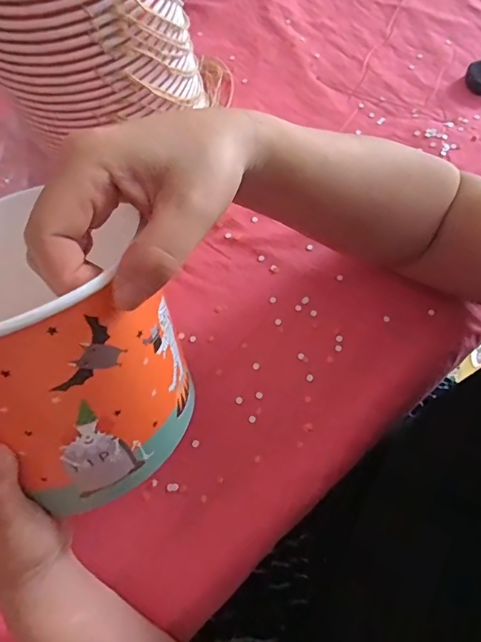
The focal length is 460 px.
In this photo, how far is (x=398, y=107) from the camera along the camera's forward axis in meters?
0.453

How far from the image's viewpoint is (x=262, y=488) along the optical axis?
0.344 m

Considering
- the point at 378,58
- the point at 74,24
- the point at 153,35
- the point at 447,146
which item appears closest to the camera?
the point at 74,24

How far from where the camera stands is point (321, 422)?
0.353 metres

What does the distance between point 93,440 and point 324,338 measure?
0.207m

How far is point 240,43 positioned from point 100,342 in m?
0.450

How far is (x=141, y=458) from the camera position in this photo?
0.259 metres

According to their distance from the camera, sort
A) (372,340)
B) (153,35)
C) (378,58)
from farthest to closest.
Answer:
(378,58)
(372,340)
(153,35)

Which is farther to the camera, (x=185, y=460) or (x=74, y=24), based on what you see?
(x=185, y=460)

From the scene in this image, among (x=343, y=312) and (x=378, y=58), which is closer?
(x=343, y=312)

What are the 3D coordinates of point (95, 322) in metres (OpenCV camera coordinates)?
(-0.060, 0.001, 0.194)

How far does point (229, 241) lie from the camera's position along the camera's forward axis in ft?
1.352

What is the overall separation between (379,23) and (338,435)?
0.467 metres

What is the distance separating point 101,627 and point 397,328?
28.5 centimetres

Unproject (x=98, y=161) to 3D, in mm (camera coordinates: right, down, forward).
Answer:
(-55, -62, 177)

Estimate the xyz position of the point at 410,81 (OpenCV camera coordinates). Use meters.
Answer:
(0.180, -0.253, 0.465)

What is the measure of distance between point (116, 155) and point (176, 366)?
12.7 centimetres

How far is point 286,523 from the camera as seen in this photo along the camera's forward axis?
34.0 centimetres

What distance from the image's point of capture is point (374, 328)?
1.222ft

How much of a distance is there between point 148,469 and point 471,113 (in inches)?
17.38

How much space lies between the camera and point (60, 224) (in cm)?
17.6

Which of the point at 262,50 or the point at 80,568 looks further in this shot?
the point at 262,50

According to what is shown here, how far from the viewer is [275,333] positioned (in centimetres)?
38.1
